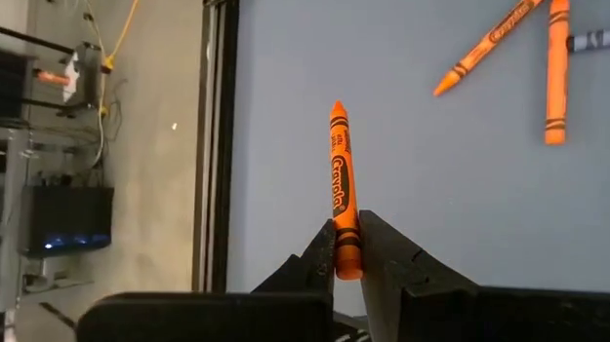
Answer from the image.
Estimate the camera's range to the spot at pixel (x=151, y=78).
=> 182.3 cm
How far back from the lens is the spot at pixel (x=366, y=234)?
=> 8.5 cm
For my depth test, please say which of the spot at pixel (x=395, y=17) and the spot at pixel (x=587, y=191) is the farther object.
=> the spot at pixel (x=395, y=17)
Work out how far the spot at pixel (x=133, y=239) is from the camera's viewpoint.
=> 186.6 cm
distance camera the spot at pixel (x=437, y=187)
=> 21.4 cm
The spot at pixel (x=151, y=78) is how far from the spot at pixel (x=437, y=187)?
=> 195.9 cm
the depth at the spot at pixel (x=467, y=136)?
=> 20.5 cm
